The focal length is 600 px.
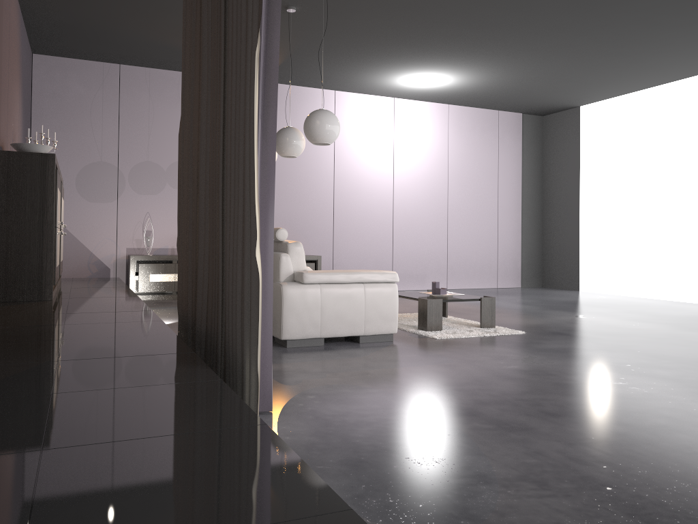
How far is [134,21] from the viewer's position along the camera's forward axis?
20.4ft

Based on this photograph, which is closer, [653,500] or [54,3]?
[653,500]

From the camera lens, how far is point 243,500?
41.6 inches

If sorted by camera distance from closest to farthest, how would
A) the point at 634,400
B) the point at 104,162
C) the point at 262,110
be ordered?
the point at 262,110, the point at 634,400, the point at 104,162

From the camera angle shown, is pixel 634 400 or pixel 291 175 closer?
pixel 634 400

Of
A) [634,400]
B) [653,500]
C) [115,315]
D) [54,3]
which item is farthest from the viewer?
[54,3]

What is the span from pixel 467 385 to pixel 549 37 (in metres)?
4.73

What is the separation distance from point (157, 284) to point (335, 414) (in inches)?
213

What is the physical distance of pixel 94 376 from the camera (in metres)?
1.99

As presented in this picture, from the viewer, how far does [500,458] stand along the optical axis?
212 centimetres

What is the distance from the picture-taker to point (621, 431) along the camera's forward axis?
8.01 ft

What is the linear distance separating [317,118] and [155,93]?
3935mm

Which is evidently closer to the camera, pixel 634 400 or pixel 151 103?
pixel 634 400

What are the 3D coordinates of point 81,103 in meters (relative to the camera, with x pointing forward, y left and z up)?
(7.58, 3.36, 1.61)

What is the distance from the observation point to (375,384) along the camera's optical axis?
10.5 ft

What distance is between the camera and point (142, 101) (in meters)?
7.87

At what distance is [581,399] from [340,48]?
5196 mm

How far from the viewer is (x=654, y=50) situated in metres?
6.95

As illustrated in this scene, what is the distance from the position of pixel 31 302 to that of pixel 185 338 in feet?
4.81

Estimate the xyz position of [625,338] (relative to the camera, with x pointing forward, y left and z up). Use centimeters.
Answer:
(490, -224, -86)

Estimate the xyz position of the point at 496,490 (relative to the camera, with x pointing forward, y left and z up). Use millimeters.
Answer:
(1847, -452, -789)

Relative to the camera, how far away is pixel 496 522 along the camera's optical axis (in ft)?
5.36

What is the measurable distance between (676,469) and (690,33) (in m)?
5.79
